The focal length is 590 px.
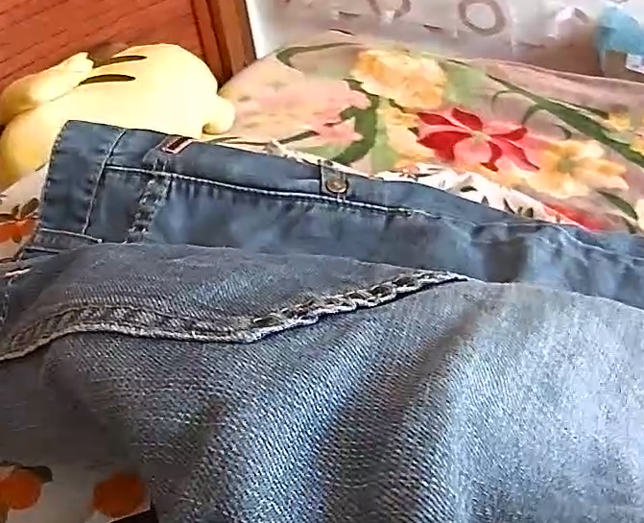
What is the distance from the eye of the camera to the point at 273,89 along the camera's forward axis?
107.7cm

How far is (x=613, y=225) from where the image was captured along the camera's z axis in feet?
2.473

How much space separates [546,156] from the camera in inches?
35.54

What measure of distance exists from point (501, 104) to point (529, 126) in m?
0.087

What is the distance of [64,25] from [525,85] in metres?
0.852

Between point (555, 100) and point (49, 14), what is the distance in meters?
0.905

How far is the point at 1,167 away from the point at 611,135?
953 mm

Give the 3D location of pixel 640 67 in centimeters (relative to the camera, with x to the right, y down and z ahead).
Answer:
(88.6, -53.1, 141.1)

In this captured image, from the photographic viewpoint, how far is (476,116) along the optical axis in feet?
3.363

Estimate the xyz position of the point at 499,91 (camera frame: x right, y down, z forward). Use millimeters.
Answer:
(346, -322, 1085)

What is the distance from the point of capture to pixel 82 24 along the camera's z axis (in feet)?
3.013

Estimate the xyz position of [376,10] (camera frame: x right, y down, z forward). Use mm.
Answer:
(214, -846, 1915)

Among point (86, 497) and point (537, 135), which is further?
point (537, 135)

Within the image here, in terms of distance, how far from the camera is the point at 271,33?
217.0 centimetres

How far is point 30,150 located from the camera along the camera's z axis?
2.240 ft

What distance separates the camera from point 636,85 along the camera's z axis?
42.57 inches

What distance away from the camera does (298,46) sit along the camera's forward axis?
1296 mm

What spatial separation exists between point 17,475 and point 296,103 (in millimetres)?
893

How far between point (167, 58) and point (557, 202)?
0.615 m
